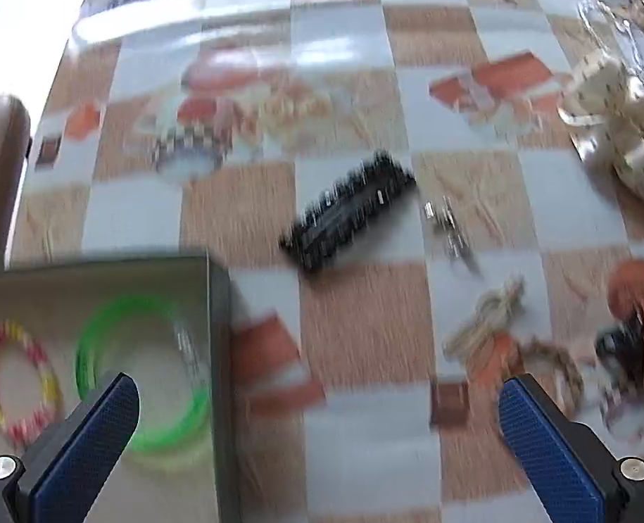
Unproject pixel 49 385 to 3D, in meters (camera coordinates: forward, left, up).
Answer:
(0.203, 0.153, -0.071)

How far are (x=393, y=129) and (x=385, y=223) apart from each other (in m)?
0.060

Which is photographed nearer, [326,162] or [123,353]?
[123,353]

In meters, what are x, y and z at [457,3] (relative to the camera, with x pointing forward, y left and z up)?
(0.272, -0.102, 0.192)

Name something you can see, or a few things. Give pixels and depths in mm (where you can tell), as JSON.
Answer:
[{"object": "green bangle", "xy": [91, 354]}, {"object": "grey tray", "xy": [219, 333], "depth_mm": 200}, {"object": "long black hair clip", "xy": [348, 209], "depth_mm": 225}]

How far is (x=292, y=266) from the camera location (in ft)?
0.741

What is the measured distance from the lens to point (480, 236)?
22.4cm

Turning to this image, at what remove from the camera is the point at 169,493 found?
0.190m

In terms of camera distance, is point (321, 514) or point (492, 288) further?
point (492, 288)

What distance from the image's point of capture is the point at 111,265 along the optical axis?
201 mm

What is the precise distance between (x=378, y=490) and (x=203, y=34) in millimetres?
310

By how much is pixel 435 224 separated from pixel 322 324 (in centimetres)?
8.0

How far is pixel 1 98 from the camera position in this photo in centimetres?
44.9

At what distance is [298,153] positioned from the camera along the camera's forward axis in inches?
9.60

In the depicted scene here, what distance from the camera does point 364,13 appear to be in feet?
0.893

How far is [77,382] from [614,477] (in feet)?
0.772

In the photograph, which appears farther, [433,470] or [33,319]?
[33,319]

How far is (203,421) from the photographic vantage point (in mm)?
200
